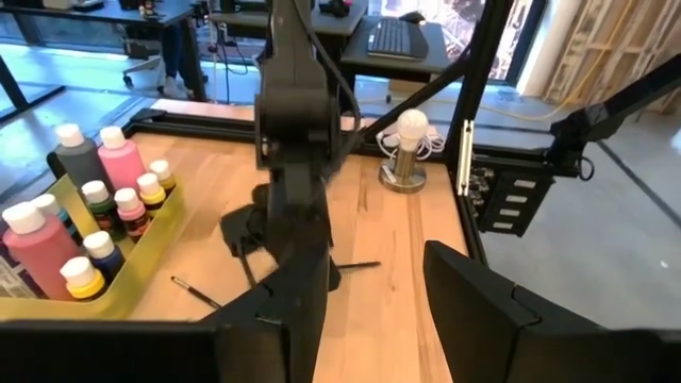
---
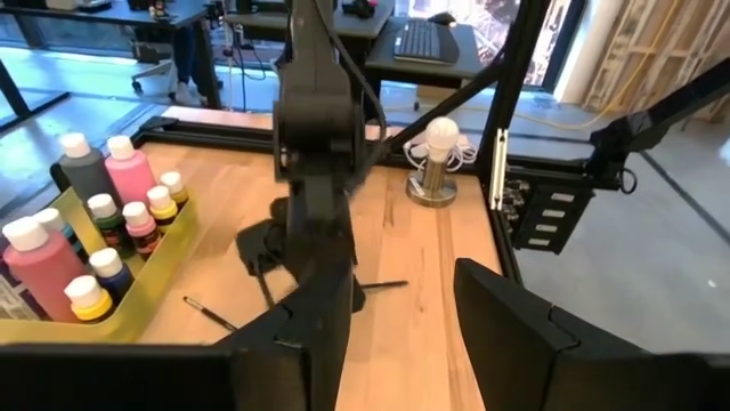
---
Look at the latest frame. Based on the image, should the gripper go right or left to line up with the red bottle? left
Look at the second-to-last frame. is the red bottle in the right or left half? left
